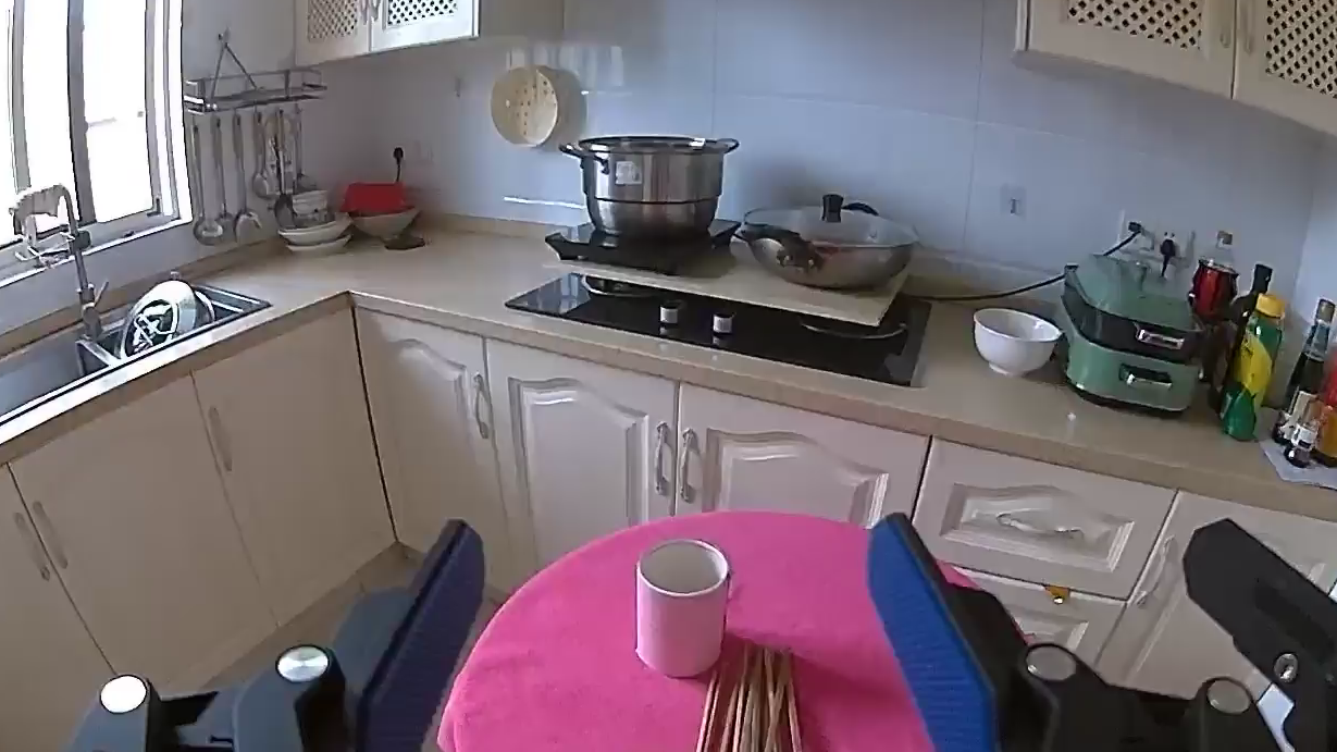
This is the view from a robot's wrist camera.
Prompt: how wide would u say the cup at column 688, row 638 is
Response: 77 millimeters

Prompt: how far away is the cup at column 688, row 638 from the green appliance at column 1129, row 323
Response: 780 millimeters

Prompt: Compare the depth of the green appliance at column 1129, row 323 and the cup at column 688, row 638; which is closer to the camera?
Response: the cup

